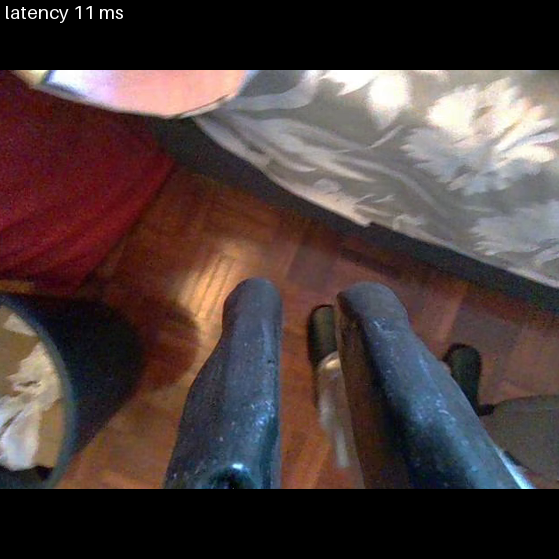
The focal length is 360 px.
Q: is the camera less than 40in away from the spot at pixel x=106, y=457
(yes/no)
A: Yes
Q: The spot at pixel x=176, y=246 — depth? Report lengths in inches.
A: 25.9in
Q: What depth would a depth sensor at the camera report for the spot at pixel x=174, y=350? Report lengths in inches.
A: 25.8in
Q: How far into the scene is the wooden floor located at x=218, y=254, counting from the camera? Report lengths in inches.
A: 25.9in
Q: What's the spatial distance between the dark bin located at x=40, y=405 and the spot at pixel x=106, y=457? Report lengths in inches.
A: 8.9in
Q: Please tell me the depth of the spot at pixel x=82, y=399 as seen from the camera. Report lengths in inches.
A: 16.0in
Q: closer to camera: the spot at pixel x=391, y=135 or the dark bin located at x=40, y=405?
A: The spot at pixel x=391, y=135
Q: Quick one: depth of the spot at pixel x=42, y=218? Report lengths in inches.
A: 17.8in
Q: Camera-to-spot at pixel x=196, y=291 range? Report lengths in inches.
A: 25.9in
